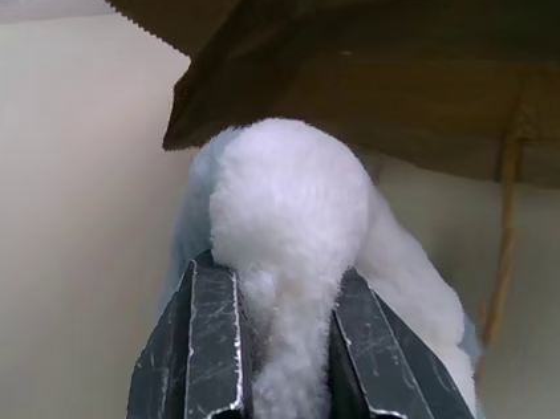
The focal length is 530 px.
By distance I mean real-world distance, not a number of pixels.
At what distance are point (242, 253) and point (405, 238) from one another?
0.146 ft

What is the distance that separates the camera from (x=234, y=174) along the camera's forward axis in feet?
0.27

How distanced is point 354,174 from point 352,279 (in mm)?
20

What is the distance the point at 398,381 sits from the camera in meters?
0.06

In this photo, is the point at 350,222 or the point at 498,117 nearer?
the point at 350,222

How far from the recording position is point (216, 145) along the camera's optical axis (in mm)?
91

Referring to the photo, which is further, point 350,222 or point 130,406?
point 350,222

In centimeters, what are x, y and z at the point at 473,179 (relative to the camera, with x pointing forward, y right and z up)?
(20.1, 7.1, 1.1)

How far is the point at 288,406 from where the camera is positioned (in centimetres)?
6.7

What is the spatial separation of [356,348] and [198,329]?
2.0 centimetres

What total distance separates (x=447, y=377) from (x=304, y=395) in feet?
0.06

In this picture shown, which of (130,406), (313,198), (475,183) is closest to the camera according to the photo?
(130,406)

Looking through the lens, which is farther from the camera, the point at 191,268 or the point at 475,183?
the point at 475,183

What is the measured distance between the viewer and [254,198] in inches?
3.13

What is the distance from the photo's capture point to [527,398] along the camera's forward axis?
0.501 feet

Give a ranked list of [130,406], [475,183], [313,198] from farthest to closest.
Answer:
[475,183]
[313,198]
[130,406]

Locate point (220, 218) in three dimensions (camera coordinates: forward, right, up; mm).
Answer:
(80, -9, -1)

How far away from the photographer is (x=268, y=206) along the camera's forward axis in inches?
3.09

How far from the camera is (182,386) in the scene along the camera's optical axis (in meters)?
0.06

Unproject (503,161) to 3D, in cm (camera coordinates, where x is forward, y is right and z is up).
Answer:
(19.9, 8.1, 1.8)

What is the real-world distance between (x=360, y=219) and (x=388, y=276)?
1.6 centimetres

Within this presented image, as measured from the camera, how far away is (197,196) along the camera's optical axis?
0.09m
